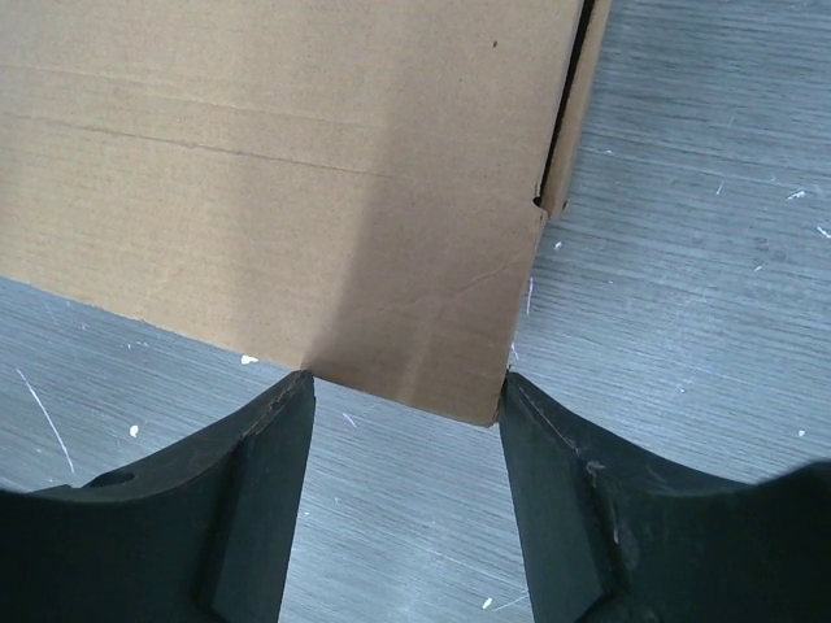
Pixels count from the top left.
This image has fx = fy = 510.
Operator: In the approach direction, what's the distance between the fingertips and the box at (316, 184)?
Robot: 0.041 m.
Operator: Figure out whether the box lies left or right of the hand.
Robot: Left.
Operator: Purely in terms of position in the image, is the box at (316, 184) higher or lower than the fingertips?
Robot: Higher.
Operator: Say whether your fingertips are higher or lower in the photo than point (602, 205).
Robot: Lower.
